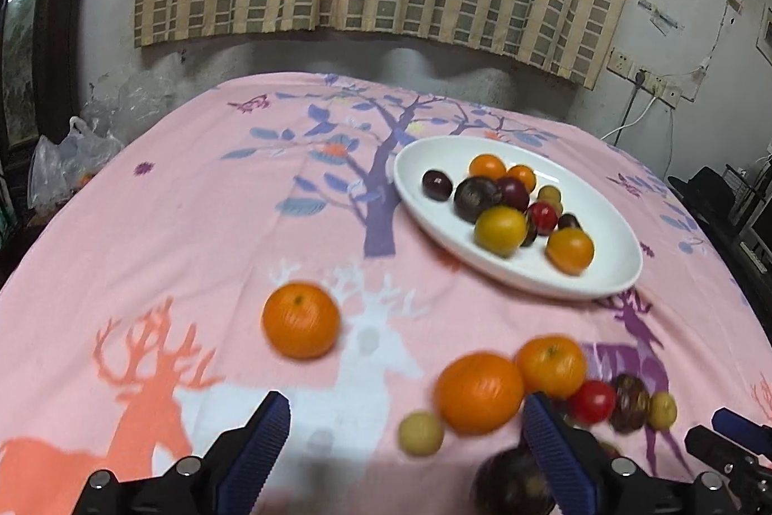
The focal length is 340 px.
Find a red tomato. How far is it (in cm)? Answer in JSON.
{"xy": [593, 401], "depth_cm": 17.2}
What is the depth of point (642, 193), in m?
0.466
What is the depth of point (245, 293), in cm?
20.5
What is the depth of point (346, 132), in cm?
38.4
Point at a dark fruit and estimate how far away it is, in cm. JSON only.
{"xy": [514, 487], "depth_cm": 13.7}
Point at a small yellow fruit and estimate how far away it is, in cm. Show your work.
Location: (420, 431)
Edge pixels: (397, 434), (444, 434)
Apparent size = 444 - 397 = 47 px
Physical size: about 2.3 cm
Depth = focal length * physical size / apparent size = 340 * 2.3 / 47 = 16.6 cm
